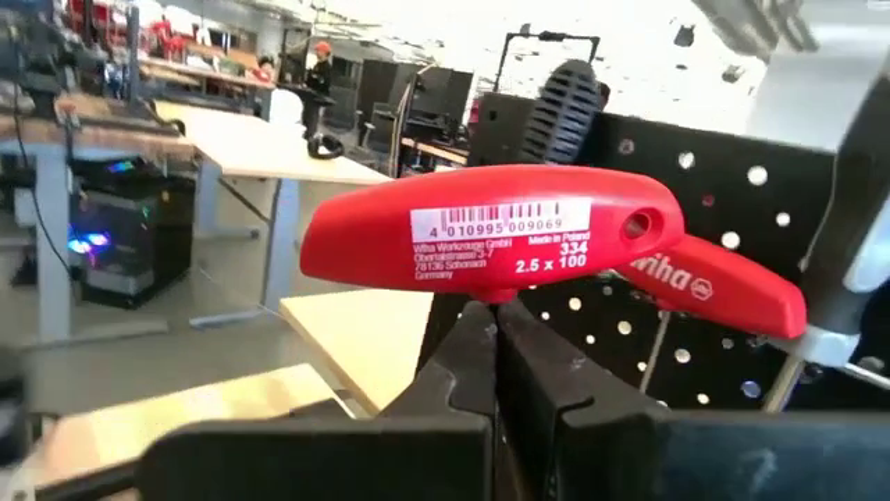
Input: camera to the red Wiha handle seen at <487, 231> distance pls
[a] 142 millimetres
[b] 84 millimetres
[c] 238 millimetres
[d] 50 millimetres
Output: b
Input: Need the red Wiha handle seen at <487, 231>'s length.
[a] 75 millimetres
[b] 120 millimetres
Output: a
